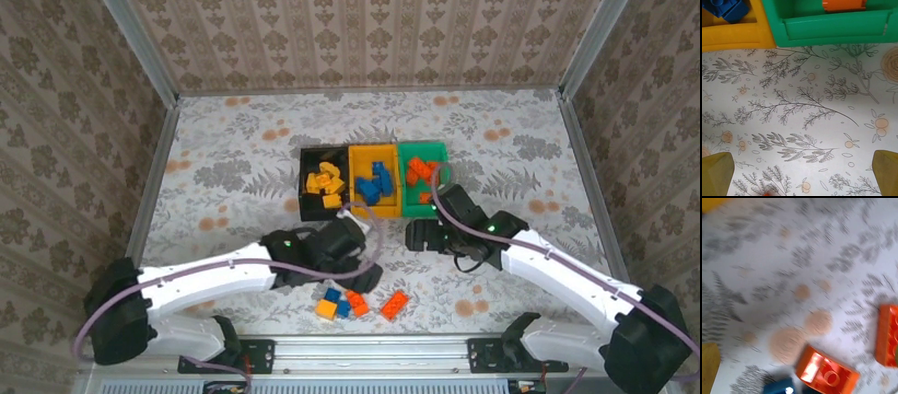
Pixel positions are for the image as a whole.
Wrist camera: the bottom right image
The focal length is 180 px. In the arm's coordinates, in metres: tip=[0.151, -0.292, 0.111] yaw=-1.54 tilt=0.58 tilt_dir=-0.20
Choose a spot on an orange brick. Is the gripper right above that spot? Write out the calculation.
Orange brick: pixel (895, 332)
Where the gripper would land: (793, 327)
Gap right in the image: about 0.106 m
Gap up in the image: about -0.006 m
Image right, in the arm's axes = (cos(yaw), sin(yaw)) = (cos(-1.54), sin(-1.54)) = (0.031, -1.000)
Image up, in the arm's axes = (-sin(yaw), cos(yaw)) = (1.000, 0.031)
Move = gap right * image right + gap up * image up = 0.106 * (0.031, -1.000) + (-0.006) * (1.000, 0.031) = (-0.003, -0.106) m
Target = tip + move = (0.151, -0.292) + (-0.003, -0.106) = (0.148, -0.398) m
Distance to move = sqrt((-0.003)^2 + (-0.106)^2) = 0.106 m
Lined up (within 0.02 m)? 0.106 >= 0.02, so no
